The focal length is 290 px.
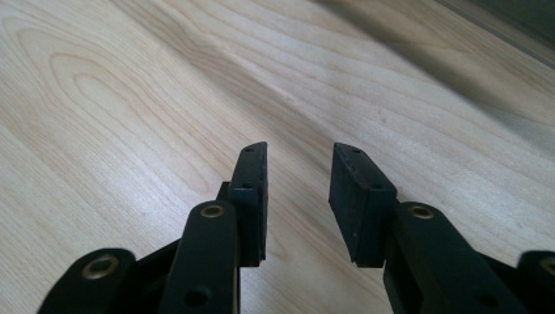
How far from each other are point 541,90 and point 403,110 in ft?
0.210

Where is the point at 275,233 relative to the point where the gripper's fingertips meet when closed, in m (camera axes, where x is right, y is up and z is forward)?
(-0.010, -0.030, 0.022)

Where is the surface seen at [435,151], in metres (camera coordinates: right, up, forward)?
(0.075, 0.003, 0.134)

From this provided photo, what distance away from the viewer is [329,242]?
0.428 feet

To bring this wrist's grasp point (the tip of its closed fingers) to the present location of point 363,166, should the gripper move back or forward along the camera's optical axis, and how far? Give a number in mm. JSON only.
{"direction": "back", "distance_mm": 26}

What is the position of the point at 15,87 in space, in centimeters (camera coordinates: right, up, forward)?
(-15.1, 4.0, 16.3)

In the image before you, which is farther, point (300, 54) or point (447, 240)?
point (300, 54)

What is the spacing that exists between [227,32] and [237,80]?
30 mm

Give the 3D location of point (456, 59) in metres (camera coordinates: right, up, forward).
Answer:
(0.089, 0.049, 0.141)

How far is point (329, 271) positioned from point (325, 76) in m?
0.095

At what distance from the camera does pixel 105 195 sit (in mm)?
145

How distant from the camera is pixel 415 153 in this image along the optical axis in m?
0.134

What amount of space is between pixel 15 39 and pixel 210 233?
0.197m

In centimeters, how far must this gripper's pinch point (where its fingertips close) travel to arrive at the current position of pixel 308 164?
2.7

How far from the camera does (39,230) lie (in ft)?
0.476

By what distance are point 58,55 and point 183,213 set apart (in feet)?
0.400

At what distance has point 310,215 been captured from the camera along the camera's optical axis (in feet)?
0.439

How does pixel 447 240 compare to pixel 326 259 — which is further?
pixel 326 259

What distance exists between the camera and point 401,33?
147 mm

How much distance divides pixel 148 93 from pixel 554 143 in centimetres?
20.0

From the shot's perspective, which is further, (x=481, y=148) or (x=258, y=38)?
(x=258, y=38)

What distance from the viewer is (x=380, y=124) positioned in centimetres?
13.9

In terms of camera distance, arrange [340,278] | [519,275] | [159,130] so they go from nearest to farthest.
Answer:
[519,275] < [340,278] < [159,130]

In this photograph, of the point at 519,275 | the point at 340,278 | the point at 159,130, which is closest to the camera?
the point at 519,275

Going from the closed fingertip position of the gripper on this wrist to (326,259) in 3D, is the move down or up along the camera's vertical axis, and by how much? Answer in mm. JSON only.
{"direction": "down", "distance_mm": 40}

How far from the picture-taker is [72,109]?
0.157 metres

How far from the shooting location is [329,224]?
5.20 inches
